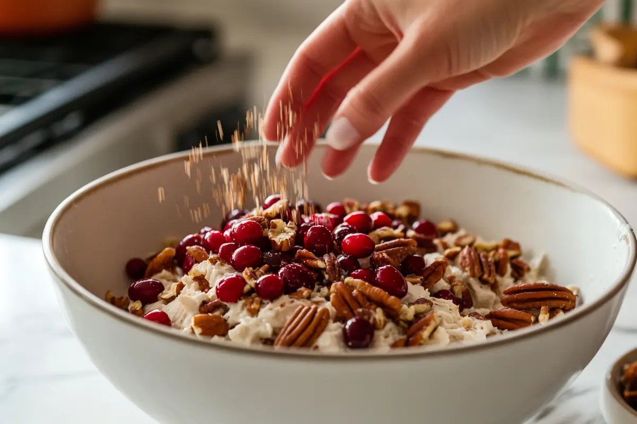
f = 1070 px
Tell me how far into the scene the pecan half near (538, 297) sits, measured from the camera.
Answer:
47.2 centimetres
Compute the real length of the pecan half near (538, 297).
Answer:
3.3 centimetres
